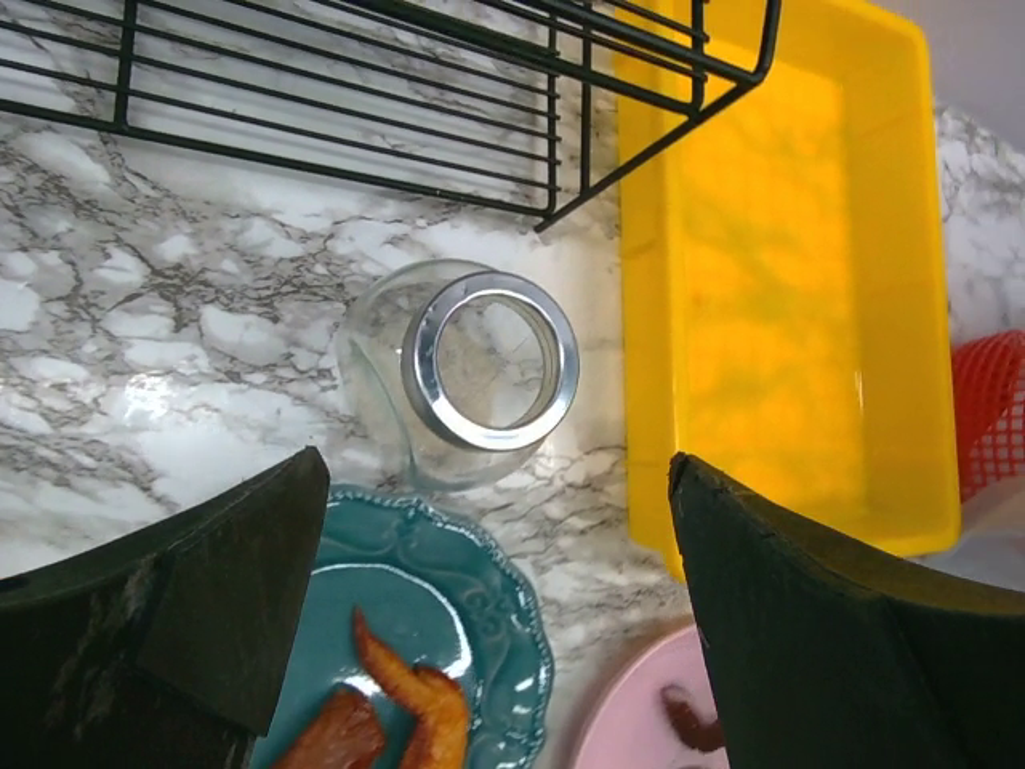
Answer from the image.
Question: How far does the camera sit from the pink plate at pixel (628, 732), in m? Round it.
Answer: 0.37 m.

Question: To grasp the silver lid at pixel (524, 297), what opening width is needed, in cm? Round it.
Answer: 7 cm.

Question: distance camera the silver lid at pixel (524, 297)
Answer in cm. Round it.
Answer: 24 cm.

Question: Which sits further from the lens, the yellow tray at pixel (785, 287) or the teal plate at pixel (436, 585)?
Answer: The yellow tray.

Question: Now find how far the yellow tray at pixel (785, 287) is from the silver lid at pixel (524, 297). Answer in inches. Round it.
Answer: 11 in.

